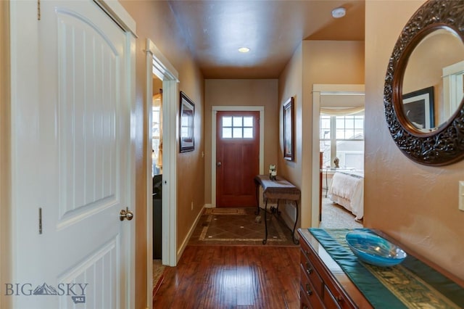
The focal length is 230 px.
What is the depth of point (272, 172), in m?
4.070
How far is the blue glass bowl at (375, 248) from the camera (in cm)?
111.1
